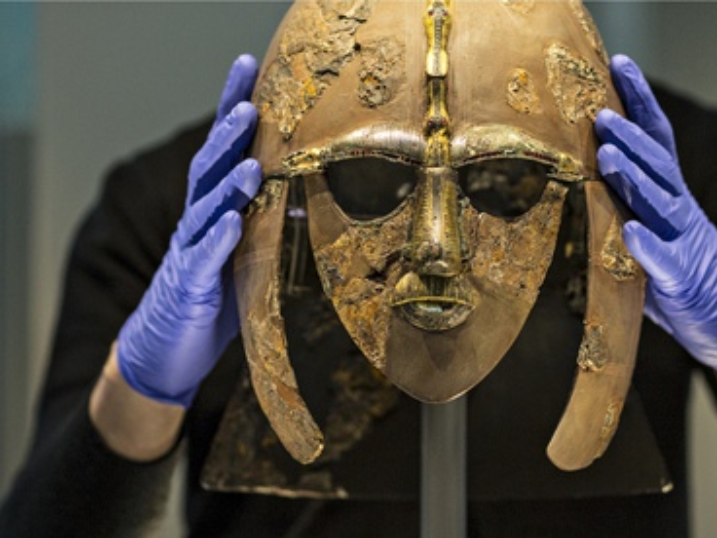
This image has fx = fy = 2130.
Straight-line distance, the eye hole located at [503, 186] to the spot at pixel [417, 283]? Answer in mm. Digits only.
241
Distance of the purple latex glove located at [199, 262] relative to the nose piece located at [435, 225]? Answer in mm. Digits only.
157
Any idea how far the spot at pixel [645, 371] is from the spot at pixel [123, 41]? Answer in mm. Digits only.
618
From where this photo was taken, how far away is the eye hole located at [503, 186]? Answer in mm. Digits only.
1308
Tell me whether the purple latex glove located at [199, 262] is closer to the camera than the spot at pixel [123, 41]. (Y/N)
Y.
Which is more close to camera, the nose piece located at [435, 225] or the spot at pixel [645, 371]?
nose piece located at [435, 225]
